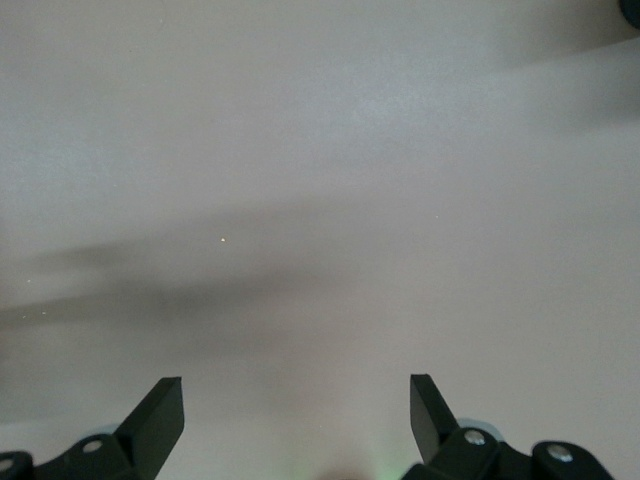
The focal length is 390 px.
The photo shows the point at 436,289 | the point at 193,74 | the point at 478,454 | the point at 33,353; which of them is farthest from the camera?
the point at 33,353

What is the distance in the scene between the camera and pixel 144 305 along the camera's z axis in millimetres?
600

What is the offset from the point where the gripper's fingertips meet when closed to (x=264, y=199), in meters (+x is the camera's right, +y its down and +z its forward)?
(-0.072, -0.120, 0.390)

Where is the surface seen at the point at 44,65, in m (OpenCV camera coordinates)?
(-0.377, -0.239, 0.520)

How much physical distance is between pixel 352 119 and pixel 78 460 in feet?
1.611

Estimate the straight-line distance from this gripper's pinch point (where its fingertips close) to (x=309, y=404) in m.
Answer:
0.512

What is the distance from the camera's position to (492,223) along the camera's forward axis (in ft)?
1.810

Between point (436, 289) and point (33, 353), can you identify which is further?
point (33, 353)

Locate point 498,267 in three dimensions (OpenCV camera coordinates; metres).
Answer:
(0.259, 0.038, 0.567)

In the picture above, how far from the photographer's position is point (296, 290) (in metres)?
0.585

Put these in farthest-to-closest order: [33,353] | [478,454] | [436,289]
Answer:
[33,353], [436,289], [478,454]

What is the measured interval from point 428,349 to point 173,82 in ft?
1.762

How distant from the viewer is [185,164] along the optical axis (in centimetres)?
54.6

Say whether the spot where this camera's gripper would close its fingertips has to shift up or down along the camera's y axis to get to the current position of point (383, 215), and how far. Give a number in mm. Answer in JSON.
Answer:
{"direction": "up", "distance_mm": 97}

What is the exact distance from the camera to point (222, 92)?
52.1 centimetres

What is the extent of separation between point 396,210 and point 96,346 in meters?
0.521

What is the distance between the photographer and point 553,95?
0.508 meters

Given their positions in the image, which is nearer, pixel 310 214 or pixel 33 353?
pixel 310 214

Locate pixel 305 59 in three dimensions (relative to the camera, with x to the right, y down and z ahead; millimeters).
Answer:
(-22, -240, 508)

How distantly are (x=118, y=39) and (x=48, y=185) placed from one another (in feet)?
0.762

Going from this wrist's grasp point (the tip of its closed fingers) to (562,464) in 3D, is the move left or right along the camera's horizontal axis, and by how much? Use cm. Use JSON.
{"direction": "right", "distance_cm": 6.8}

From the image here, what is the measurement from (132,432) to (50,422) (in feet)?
2.375

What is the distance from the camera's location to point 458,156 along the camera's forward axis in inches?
20.91

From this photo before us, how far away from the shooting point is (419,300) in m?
0.583

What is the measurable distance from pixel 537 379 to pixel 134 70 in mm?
751

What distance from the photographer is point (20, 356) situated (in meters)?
0.627

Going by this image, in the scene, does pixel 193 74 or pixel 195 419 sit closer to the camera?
pixel 193 74
